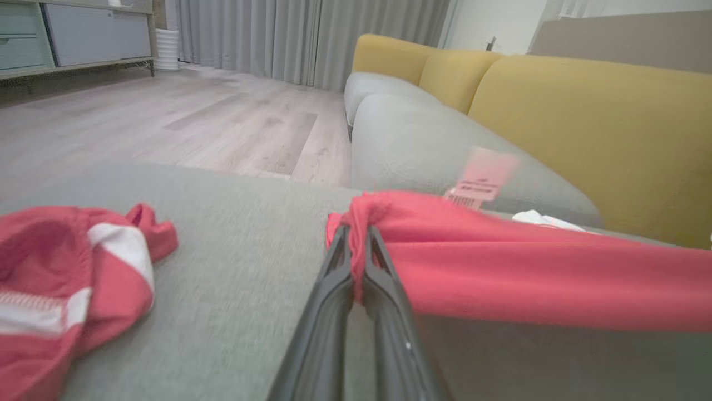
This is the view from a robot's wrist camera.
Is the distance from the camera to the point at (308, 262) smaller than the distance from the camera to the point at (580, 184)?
Yes

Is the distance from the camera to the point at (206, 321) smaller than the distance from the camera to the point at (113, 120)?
Yes

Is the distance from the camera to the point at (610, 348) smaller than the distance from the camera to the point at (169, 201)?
Yes

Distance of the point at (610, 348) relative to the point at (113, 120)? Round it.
192 centimetres

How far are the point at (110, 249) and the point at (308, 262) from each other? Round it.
13 centimetres

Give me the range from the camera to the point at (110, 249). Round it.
16 centimetres

